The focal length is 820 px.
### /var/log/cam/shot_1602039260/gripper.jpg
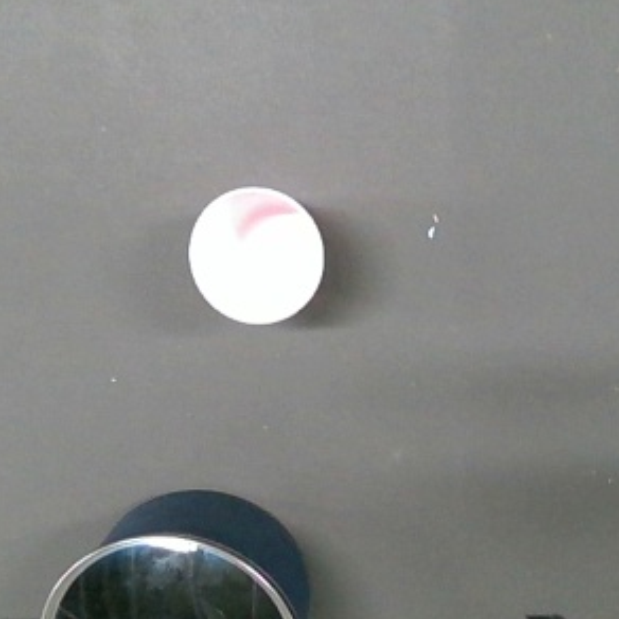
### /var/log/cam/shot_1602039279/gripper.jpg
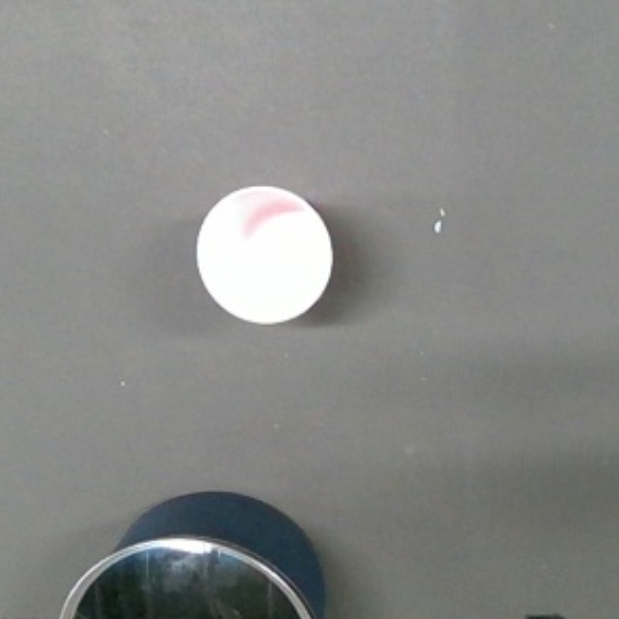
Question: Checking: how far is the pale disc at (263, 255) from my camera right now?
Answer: Roughly 476 mm

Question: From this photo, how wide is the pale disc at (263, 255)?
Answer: Roughly 75 mm

